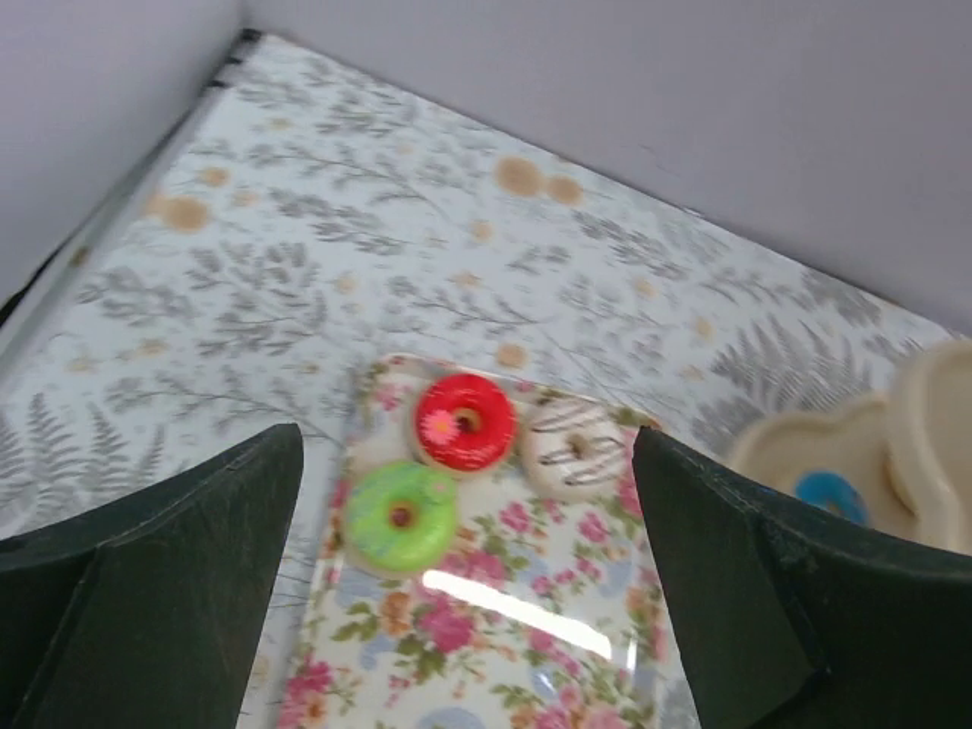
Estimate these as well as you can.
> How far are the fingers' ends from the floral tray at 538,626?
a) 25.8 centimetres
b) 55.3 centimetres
a
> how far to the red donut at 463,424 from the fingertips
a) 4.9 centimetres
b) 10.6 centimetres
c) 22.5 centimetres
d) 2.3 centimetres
c
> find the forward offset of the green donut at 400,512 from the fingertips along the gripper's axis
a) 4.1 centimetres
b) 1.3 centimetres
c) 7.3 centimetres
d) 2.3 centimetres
c
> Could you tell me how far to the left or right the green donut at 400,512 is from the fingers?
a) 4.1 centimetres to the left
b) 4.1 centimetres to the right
a
